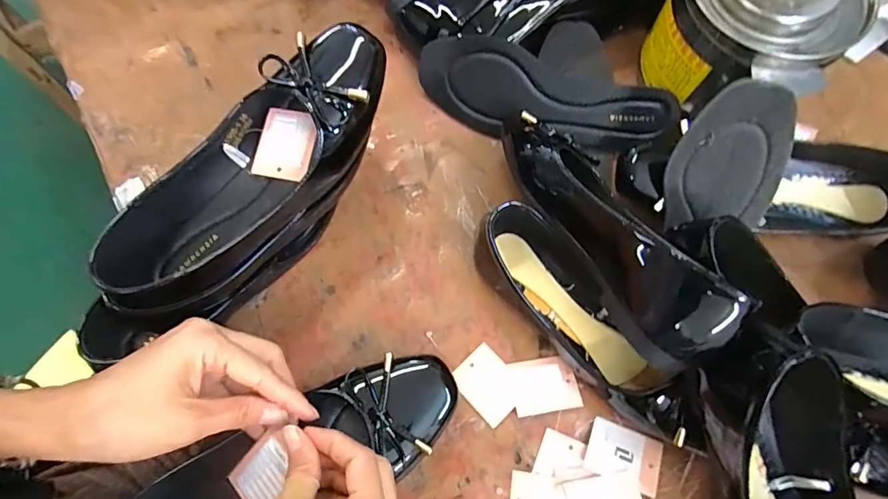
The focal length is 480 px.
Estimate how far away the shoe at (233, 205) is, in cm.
32.3
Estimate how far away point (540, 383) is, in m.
0.361
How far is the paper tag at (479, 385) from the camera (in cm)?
36.5
